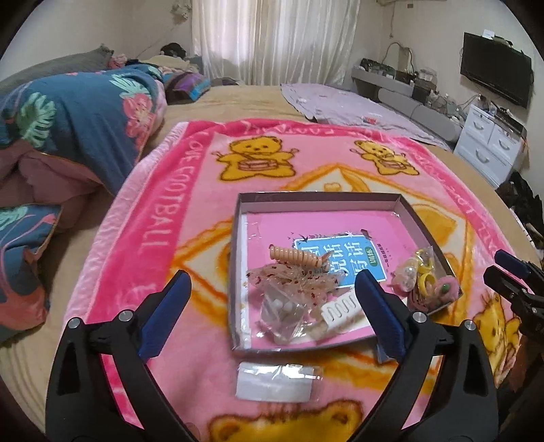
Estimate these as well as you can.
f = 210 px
Find the distance between the small bag at column 275, row 383 and the camera. Use a full sentence.
Answer:
The camera's distance to the small bag at column 275, row 383 comes out to 14.9cm.
Locate the tray and estimate the distance from the camera (centimeters).
Answer:
column 374, row 224, 33.2cm
Of the blanket at column 190, row 204 and pixel column 353, row 291, which has the smaller depth? Use a full sentence.
Answer:
Between the blanket at column 190, row 204 and pixel column 353, row 291, the one that comes first in depth is pixel column 353, row 291.
